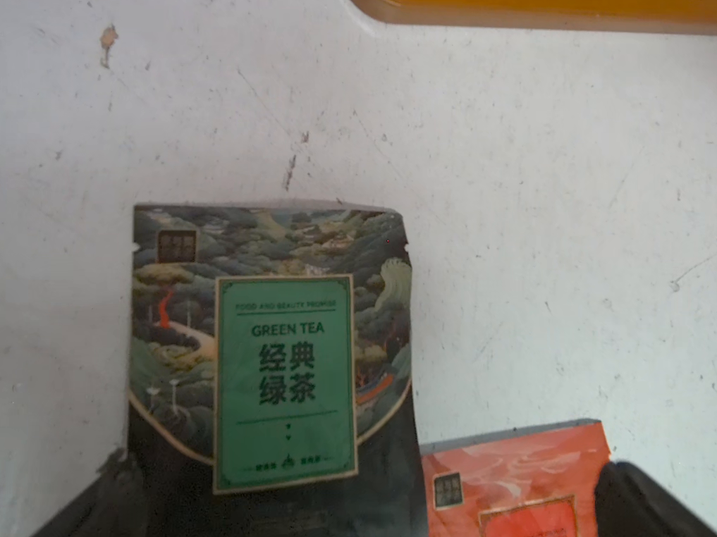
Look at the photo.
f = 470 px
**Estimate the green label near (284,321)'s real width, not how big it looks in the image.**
3.7 cm

